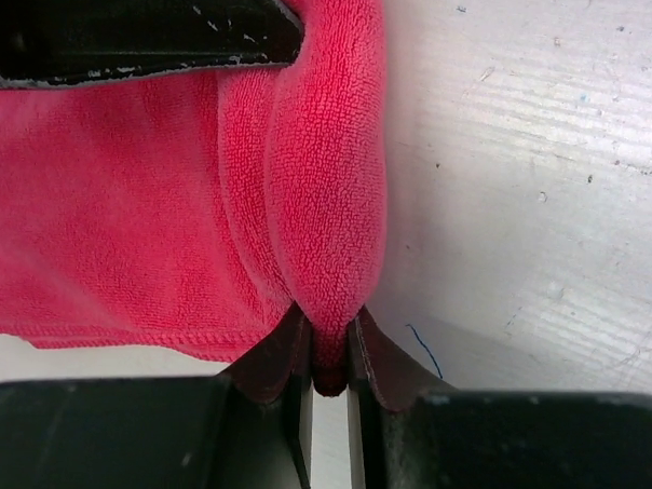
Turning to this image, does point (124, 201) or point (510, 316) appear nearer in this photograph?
point (510, 316)

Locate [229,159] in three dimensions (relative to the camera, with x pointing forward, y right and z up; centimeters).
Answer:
(14.0, -3.1, 2.8)

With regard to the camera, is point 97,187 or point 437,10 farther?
point 97,187

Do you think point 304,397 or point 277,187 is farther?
point 277,187

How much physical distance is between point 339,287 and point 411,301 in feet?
0.149

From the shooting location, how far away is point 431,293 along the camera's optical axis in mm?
151

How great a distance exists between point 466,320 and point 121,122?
150mm

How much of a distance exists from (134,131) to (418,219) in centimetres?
11.4

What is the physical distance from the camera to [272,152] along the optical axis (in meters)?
0.125

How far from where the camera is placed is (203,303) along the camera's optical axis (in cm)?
17.2

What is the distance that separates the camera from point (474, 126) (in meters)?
0.138

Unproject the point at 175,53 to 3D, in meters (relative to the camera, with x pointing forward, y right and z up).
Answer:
(0.120, -0.042, 0.053)

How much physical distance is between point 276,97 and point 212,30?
0.082 ft

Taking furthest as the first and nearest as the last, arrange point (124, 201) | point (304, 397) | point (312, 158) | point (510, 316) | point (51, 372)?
1. point (51, 372)
2. point (124, 201)
3. point (510, 316)
4. point (312, 158)
5. point (304, 397)

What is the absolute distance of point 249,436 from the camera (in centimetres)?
4.8

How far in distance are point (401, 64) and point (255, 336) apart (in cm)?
11.3

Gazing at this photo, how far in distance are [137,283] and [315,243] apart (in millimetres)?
101

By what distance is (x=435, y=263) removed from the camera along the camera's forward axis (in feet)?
0.490

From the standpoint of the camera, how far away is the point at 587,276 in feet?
0.433

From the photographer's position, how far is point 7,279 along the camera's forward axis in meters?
0.209

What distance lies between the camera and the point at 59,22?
10.7 cm

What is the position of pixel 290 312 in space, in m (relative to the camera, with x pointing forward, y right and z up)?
(0.125, -0.010, -0.020)

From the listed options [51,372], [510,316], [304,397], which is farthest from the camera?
[51,372]
